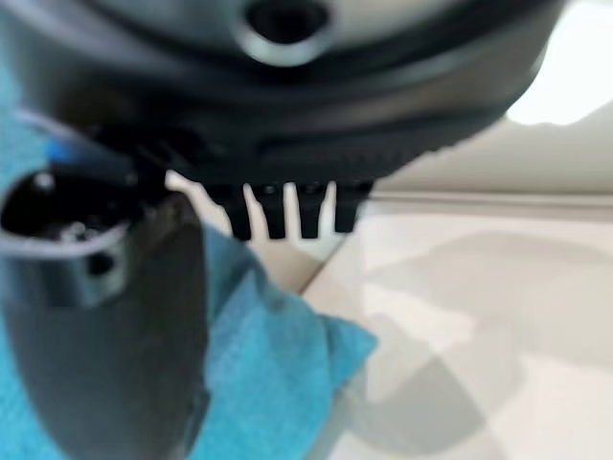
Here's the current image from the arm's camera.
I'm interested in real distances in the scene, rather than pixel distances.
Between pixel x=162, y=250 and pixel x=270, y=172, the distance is 32 millimetres.
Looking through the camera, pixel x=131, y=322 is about 66 millimetres away.
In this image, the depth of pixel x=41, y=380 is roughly 68 millimetres.
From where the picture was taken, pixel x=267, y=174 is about 71 millimetres away.
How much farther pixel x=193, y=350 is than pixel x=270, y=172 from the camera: 21 millimetres.
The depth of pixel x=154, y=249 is 67 millimetres.
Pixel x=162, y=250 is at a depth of 70 millimetres.
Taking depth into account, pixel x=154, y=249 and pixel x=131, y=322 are 17 millimetres apart.
